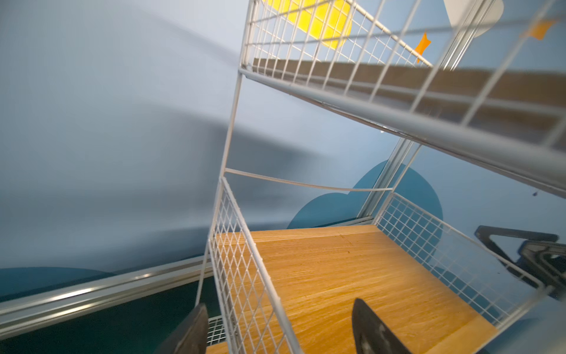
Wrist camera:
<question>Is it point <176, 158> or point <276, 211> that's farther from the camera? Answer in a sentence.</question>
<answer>It's point <276, 211>.</answer>
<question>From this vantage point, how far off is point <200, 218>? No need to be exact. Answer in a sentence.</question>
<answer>The camera is 37 centimetres from point <200, 218>.</answer>
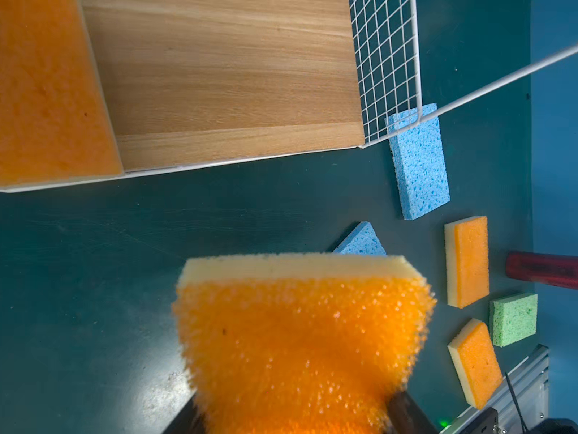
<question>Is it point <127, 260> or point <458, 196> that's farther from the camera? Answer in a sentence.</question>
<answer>It's point <458, 196>.</answer>
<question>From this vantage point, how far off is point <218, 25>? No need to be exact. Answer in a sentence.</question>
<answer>The camera is 20 centimetres from point <218, 25>.</answer>
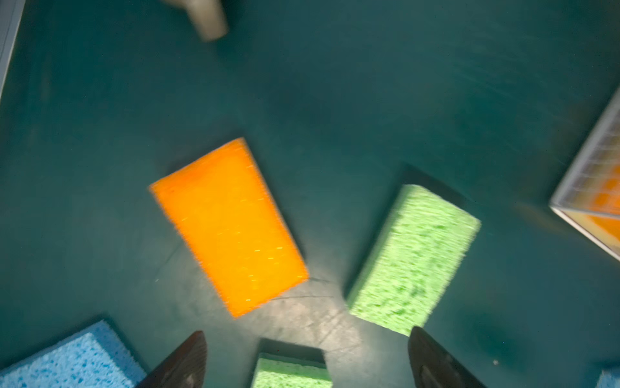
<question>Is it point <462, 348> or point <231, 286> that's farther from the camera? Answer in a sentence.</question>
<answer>It's point <462, 348>.</answer>
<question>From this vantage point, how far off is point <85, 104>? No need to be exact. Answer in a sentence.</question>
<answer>The camera is 15 centimetres from point <85, 104>.</answer>
